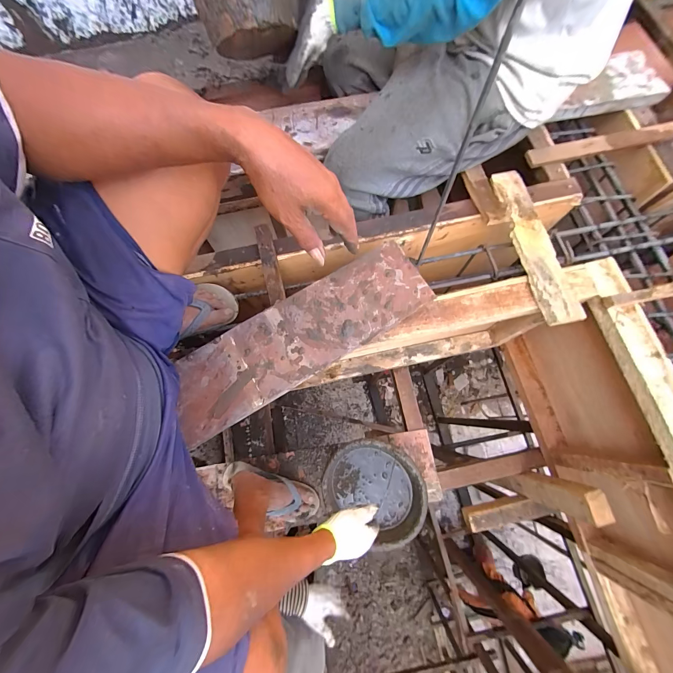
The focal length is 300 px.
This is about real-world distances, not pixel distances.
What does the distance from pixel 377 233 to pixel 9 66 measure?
53.7 cm

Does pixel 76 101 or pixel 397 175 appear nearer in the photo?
pixel 76 101

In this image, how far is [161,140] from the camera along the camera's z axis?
27.1 centimetres

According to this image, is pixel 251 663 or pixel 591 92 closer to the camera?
pixel 251 663

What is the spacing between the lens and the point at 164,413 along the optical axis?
1.277 ft

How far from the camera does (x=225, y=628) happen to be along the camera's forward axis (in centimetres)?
30.7

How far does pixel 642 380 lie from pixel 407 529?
564 mm

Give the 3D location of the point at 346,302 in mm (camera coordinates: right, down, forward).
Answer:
(19, -64, 552)

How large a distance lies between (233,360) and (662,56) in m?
1.288

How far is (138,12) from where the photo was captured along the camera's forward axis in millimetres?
816

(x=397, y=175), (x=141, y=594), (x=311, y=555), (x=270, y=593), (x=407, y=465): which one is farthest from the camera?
(x=407, y=465)

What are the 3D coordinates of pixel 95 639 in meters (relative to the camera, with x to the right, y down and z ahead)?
(-0.161, 0.203, 0.200)

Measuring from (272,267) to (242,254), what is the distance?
0.291ft

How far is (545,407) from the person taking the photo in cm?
86.5

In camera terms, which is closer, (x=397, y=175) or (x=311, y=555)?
(x=311, y=555)

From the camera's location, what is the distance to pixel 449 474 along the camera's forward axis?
892 millimetres

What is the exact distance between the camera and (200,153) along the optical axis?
0.927 feet

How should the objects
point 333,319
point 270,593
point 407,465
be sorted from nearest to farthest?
point 270,593, point 333,319, point 407,465

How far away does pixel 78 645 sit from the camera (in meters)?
0.190

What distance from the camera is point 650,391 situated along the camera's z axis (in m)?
0.530

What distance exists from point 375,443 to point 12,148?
2.506 feet

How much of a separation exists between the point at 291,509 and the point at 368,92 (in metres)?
1.095

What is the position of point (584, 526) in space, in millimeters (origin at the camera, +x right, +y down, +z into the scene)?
(667, 510, 801)
